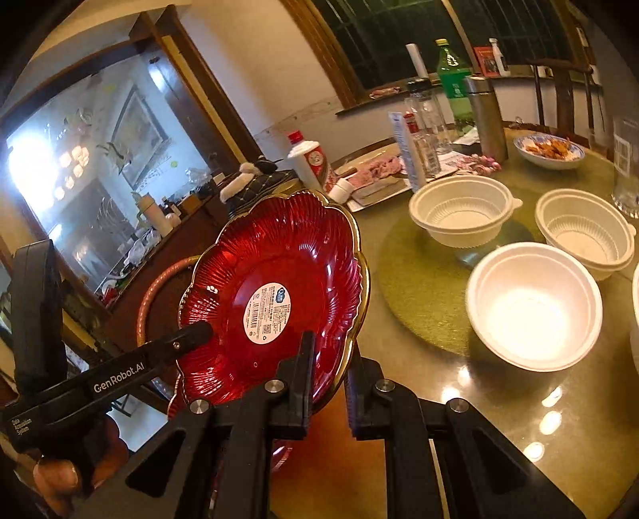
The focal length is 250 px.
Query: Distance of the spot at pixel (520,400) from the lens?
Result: Roughly 15.1 centimeters.
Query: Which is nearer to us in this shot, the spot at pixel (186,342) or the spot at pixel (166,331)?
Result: Looks like the spot at pixel (186,342).
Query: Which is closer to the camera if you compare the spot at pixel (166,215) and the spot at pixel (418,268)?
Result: The spot at pixel (418,268), I think.
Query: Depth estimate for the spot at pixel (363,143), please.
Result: The depth is 153.3 centimeters.
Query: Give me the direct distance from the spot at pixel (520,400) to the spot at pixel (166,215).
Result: 152.6 centimeters or so.
